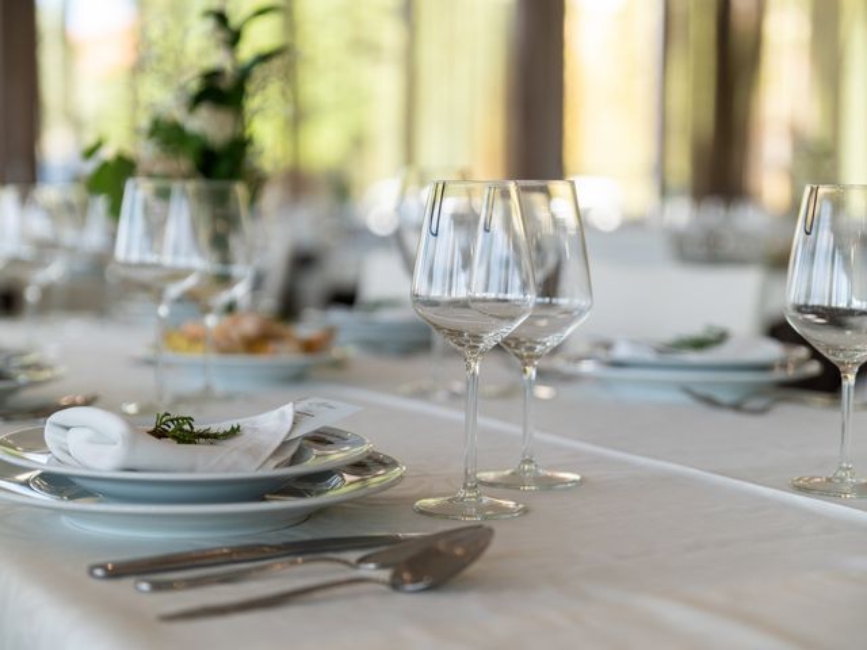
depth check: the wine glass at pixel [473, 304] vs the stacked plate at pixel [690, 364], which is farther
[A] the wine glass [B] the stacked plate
[B] the stacked plate
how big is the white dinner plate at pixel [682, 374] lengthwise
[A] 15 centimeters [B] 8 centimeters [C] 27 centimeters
[C] 27 centimeters
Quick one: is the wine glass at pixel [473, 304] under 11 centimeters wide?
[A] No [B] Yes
[B] Yes
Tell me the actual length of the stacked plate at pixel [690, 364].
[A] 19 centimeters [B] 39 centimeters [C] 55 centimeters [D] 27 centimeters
[D] 27 centimeters
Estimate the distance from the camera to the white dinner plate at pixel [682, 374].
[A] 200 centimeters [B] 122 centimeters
[A] 200 centimeters
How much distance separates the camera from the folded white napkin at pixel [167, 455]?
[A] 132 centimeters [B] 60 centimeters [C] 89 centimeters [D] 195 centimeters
[A] 132 centimeters
